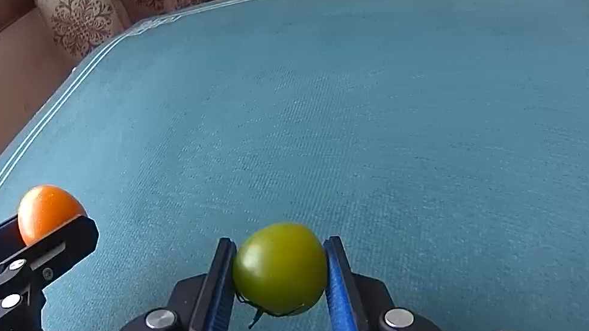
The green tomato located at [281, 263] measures 3 cm across.
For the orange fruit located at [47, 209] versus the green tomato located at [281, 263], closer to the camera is the green tomato.
